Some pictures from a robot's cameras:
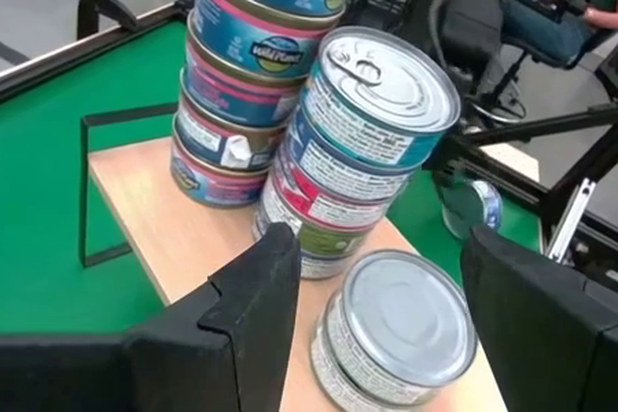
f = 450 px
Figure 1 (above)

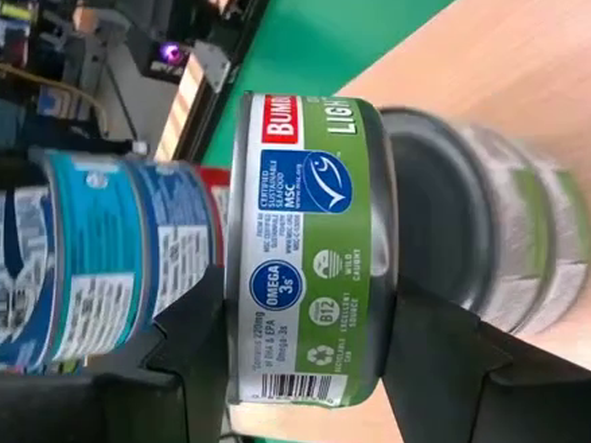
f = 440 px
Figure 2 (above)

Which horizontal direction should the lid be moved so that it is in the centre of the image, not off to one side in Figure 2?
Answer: Left.
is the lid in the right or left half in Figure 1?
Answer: Right.
